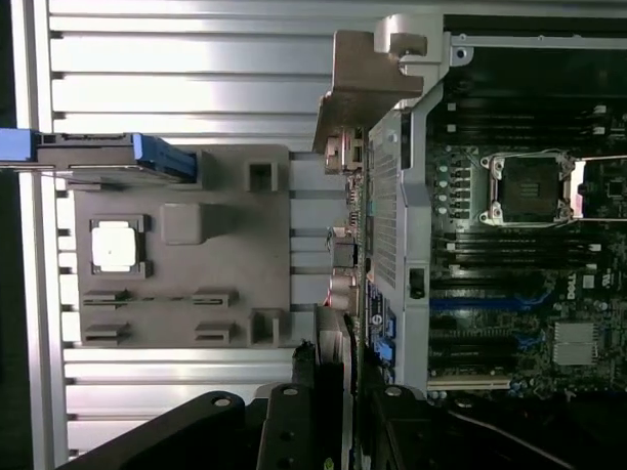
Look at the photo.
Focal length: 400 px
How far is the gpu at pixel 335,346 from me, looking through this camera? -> That's 13.6 cm.
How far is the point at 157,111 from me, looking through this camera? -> That's 41.4 cm.
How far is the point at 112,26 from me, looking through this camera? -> That's 40.8 cm.
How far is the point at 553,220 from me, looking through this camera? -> That's 40.6 cm.
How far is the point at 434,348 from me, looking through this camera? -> That's 41.4 cm.
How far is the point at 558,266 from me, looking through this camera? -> That's 40.8 cm.
